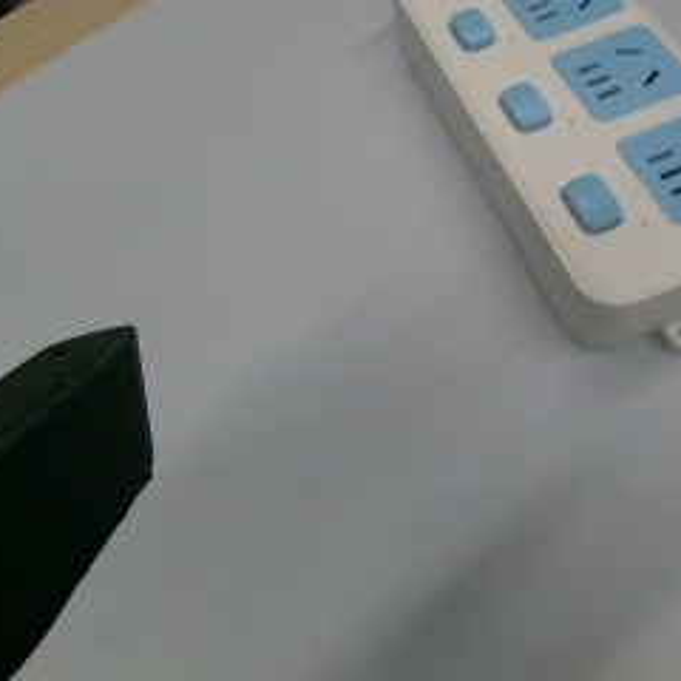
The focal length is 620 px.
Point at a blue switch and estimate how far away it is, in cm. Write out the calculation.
Position in the image: (594, 205)
Endpoints: (574, 216), (612, 191)
Size in pixels = √((612 − 574)² + (216 − 191)²) = 45 px
Actual size ≈ 1.3 cm
Distance from the camera = focal length × actual size / size in pixels = 620 × 1.3 / 45 = 17.9 cm
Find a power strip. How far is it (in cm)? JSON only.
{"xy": [656, 205], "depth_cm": 17.1}
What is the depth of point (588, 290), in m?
0.163
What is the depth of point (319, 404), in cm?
18.8
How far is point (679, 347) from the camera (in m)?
0.178
